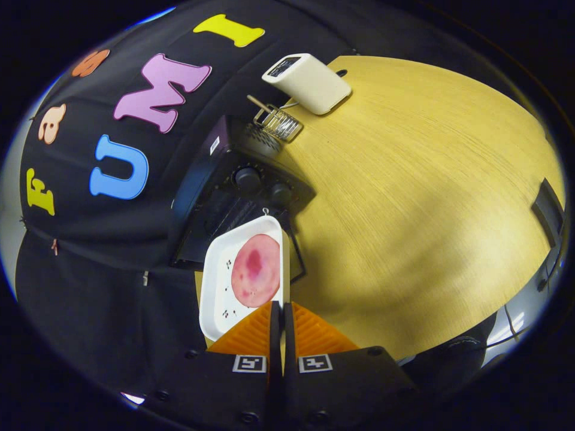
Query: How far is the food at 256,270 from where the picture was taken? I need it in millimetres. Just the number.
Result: 187
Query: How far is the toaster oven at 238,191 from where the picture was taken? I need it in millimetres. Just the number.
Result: 292
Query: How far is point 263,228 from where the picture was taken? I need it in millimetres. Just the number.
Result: 204
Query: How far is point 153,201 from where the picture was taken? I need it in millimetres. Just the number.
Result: 783
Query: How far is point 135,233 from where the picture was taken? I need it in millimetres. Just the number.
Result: 838
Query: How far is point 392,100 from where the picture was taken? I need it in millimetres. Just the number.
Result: 276
